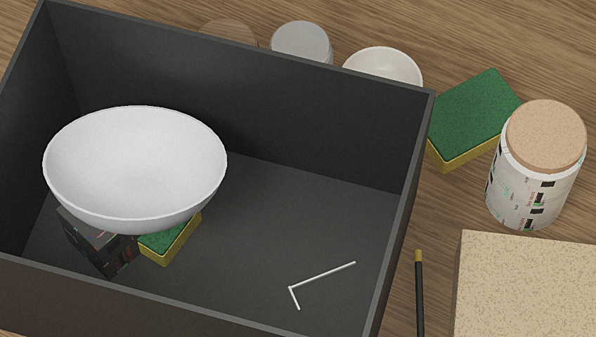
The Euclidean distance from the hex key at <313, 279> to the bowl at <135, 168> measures 0.2 m.
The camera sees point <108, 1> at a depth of 1.4 m.
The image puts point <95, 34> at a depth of 1.2 m.
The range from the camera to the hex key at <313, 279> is 1.2 m.
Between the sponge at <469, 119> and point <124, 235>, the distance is 0.4 m.
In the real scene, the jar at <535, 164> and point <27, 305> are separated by 0.5 m, point to point.
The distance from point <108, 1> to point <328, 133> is 0.4 m.
